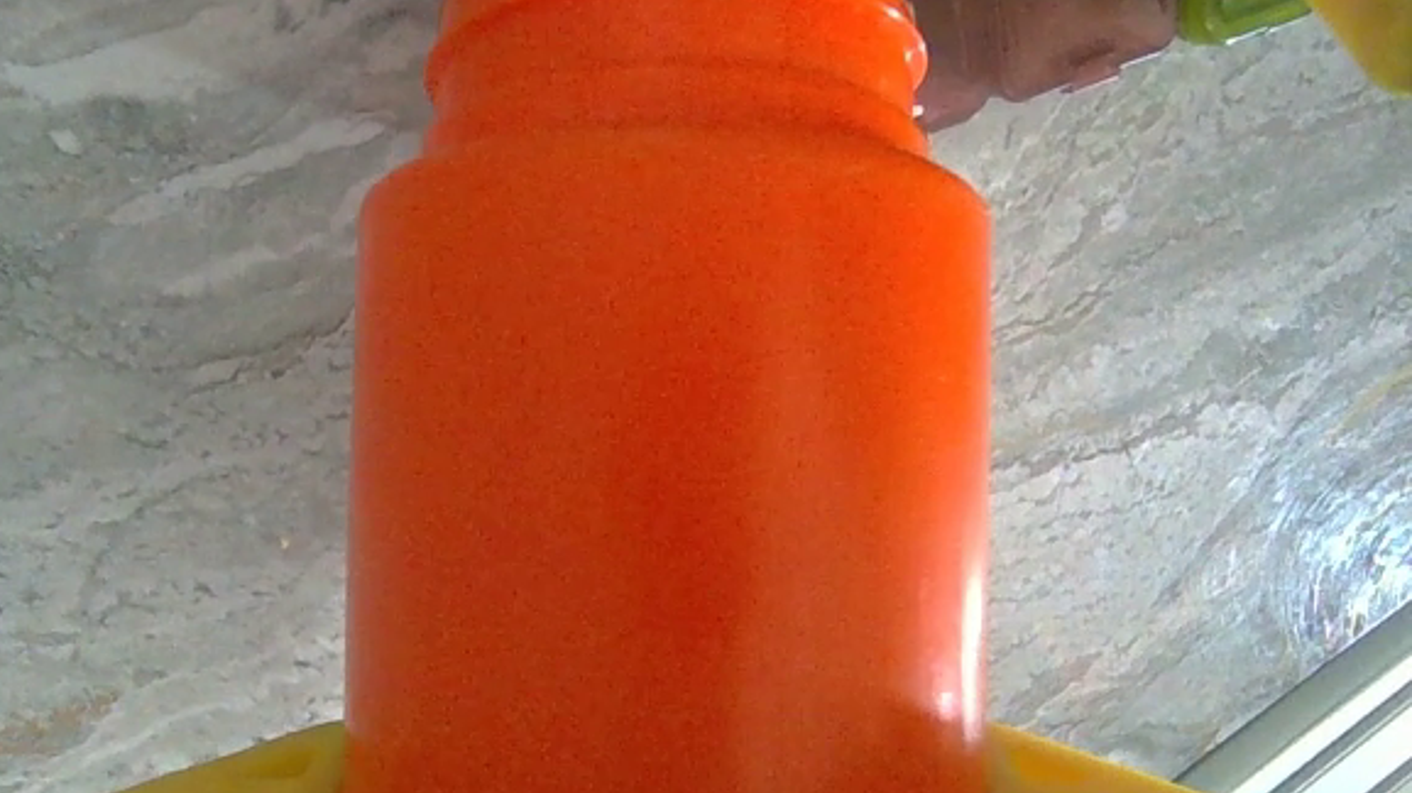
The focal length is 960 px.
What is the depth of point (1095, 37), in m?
0.119
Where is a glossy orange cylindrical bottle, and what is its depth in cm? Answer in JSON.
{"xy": [669, 473], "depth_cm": 5.9}
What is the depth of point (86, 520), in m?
0.121
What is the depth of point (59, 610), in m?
0.124
